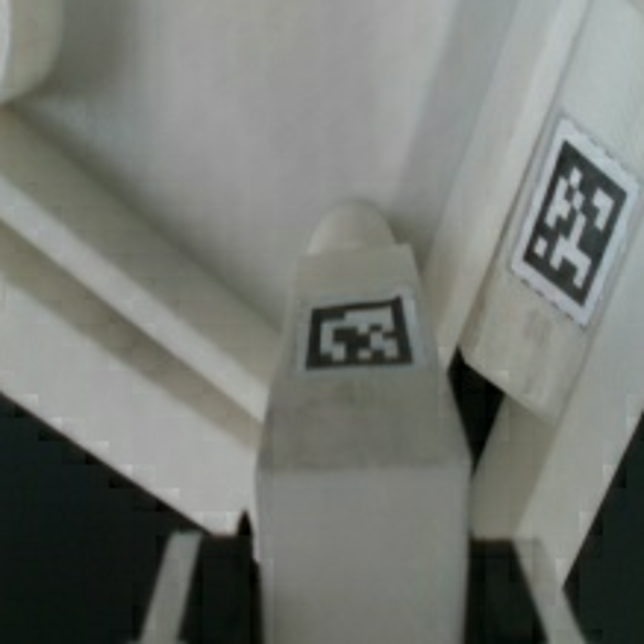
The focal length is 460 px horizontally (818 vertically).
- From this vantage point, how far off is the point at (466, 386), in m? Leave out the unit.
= 0.17
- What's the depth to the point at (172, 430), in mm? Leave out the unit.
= 138
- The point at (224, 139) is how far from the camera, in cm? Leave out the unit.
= 15
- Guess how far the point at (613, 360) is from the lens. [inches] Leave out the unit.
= 5
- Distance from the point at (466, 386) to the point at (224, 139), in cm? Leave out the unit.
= 10
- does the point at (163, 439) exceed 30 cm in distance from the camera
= no
